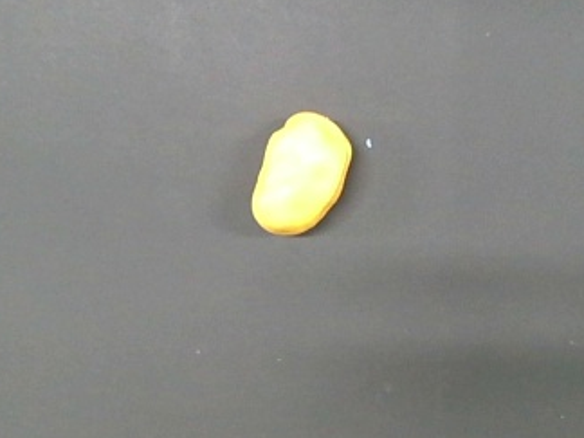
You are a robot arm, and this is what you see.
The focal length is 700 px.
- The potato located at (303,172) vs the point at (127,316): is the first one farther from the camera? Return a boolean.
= false
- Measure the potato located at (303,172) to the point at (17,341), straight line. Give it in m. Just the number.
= 0.29
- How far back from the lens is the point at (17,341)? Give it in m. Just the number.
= 0.59
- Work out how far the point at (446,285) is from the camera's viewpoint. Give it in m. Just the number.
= 0.56
